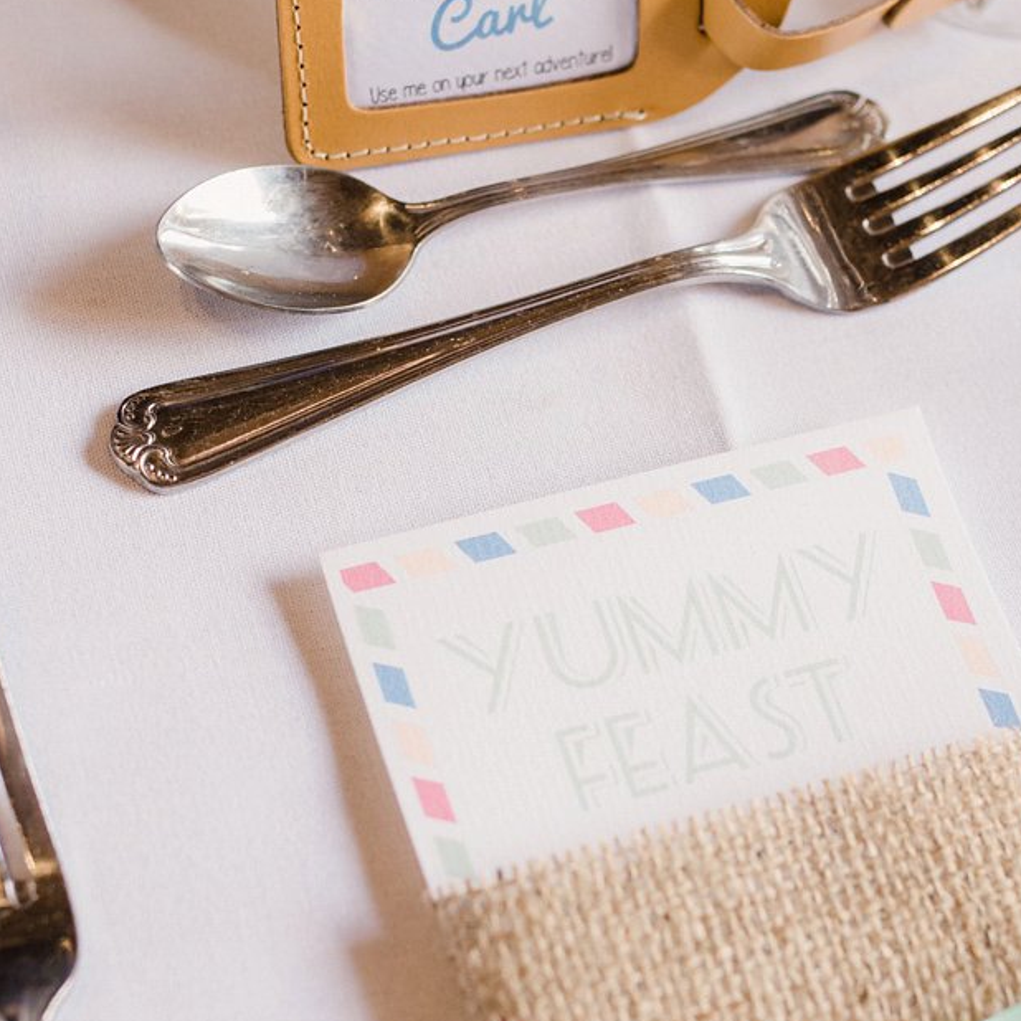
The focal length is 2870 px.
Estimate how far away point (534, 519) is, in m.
0.44
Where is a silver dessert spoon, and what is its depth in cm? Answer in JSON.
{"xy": [384, 235], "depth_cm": 46.7}
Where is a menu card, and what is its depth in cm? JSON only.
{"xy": [752, 709], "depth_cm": 42.8}
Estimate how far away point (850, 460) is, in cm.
45.5
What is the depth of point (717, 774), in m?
0.42
